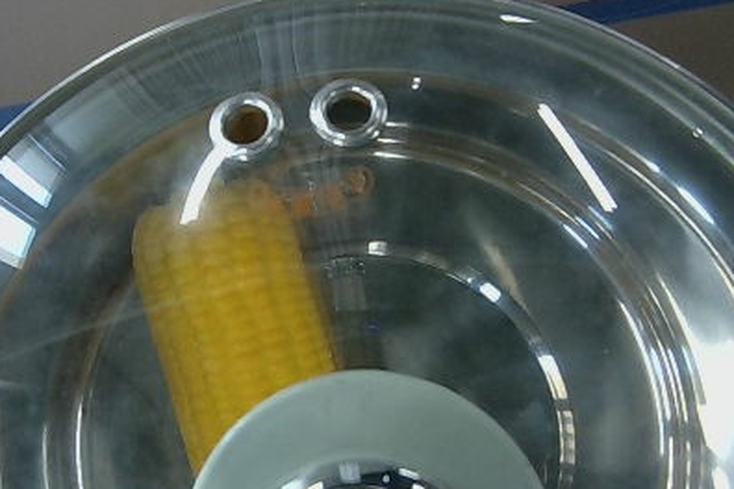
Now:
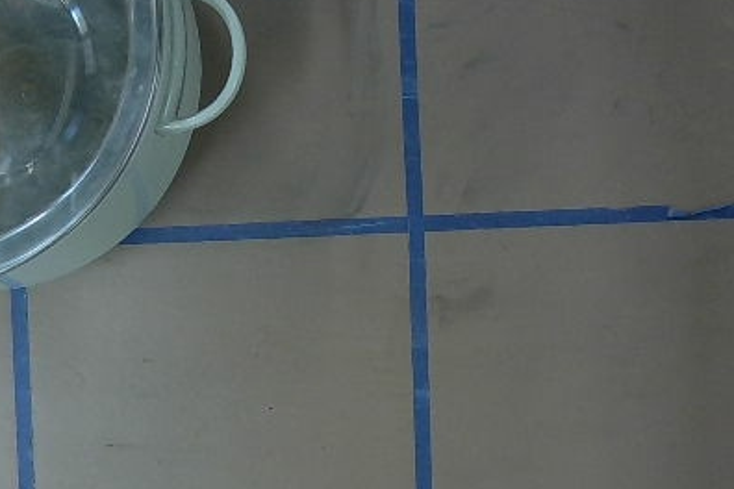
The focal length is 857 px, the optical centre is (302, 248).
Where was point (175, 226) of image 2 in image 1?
out of view
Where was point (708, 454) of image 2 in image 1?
out of view
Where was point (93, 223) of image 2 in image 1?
out of view
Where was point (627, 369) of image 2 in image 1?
out of view
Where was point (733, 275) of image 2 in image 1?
out of view
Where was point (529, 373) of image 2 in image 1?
out of view
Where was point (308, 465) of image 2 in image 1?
out of view
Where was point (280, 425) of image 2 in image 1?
out of view
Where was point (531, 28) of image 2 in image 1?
out of view
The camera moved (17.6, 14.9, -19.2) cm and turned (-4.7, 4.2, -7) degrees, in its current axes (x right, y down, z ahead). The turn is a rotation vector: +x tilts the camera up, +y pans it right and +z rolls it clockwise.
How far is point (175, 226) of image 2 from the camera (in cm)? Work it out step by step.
In image 1: out of view, so can't triangulate
Depth: about 52.0 cm
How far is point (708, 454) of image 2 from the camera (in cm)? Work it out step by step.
In image 1: out of view, so can't triangulate
Depth: about 52.0 cm
